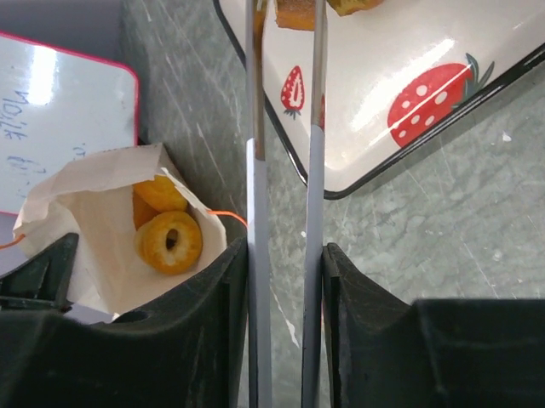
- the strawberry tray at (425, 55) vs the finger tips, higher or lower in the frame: higher
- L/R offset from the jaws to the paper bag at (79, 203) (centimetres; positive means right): -26.0
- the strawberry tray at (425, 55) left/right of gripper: right
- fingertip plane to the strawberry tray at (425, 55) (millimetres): 135
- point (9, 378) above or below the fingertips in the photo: below
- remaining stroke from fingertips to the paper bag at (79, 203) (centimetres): 19.6
